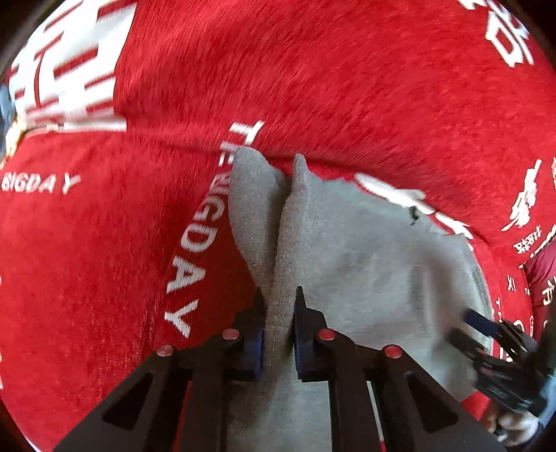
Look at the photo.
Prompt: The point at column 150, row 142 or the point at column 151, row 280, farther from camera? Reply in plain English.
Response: The farther one is the point at column 150, row 142.

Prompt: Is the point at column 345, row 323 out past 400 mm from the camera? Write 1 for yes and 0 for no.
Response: 0

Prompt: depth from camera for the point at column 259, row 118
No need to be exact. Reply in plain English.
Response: The depth is 207 mm.

